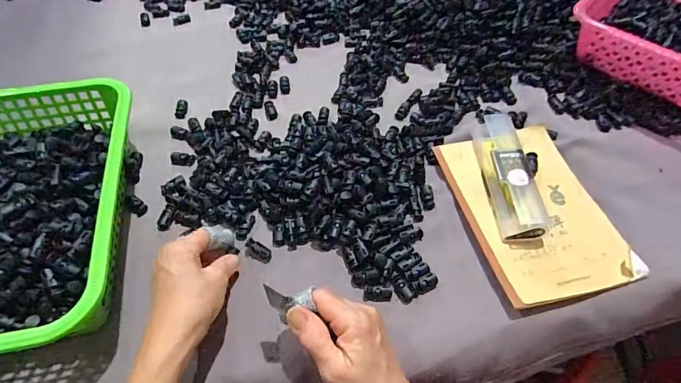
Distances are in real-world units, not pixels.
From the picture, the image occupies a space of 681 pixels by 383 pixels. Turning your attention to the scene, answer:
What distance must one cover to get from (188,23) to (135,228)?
38.0 cm

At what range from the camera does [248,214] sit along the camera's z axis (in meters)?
0.44

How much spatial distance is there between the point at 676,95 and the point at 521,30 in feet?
0.68

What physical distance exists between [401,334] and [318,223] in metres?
0.14

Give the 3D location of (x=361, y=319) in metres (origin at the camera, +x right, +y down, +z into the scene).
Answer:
(0.017, 0.101, 0.321)

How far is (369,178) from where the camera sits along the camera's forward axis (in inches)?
17.69

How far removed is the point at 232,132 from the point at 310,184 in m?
0.13

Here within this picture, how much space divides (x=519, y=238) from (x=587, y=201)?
102mm

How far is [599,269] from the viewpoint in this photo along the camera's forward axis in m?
0.40

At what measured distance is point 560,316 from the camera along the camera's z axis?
0.39 m

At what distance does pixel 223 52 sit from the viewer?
617mm

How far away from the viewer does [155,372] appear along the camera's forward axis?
28.3 cm

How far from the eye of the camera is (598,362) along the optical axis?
1.846 feet

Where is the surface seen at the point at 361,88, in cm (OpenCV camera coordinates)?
(2.9, -14.3, 56.8)

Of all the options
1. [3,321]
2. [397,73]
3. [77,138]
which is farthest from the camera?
[397,73]

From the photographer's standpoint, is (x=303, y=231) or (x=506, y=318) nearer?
(x=506, y=318)

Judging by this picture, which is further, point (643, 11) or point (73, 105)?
point (643, 11)

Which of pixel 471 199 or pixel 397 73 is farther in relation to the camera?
pixel 397 73

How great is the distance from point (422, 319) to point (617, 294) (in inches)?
7.59

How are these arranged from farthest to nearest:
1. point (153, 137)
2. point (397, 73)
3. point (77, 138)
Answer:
point (397, 73), point (153, 137), point (77, 138)

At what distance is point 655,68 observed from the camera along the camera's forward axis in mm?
485

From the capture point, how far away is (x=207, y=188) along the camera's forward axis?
0.45 meters

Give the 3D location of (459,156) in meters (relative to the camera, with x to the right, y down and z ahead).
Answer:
(0.144, -0.043, 0.494)
